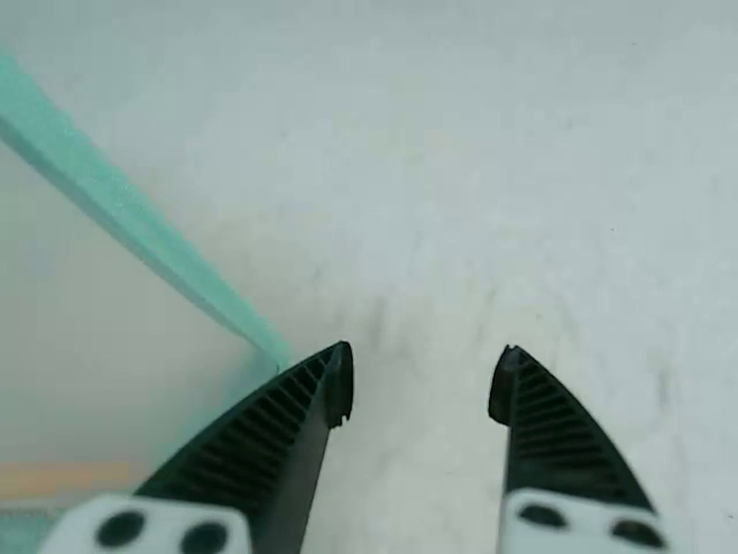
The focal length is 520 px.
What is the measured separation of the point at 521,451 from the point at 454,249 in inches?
6.42

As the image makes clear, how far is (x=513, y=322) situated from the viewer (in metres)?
0.23

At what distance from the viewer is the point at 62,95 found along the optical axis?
14.46 inches

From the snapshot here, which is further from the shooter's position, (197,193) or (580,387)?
(197,193)

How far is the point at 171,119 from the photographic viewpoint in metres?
0.33

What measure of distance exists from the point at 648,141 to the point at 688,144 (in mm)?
18

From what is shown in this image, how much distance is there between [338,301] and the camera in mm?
250

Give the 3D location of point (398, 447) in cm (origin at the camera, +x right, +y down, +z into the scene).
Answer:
(0.7, 7.0, 21.4)

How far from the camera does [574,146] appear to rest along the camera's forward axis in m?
0.26

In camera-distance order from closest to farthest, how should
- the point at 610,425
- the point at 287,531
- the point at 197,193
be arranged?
the point at 287,531 → the point at 610,425 → the point at 197,193

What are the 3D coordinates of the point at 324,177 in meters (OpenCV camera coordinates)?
(-0.031, -0.055, 0.286)

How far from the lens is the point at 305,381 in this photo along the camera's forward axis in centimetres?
12.2

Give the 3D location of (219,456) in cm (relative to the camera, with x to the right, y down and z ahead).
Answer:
(-2.8, 3.1, 9.1)

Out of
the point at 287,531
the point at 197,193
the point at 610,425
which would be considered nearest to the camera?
the point at 287,531

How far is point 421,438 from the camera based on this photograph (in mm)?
214

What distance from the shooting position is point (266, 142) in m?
0.31

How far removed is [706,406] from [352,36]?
0.921 feet

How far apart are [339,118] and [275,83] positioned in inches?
2.22

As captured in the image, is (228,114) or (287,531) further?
(228,114)

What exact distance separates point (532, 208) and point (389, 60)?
135 mm

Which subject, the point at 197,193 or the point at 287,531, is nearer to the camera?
the point at 287,531

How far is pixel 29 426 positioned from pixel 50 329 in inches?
1.88

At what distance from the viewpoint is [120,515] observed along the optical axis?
7.5cm
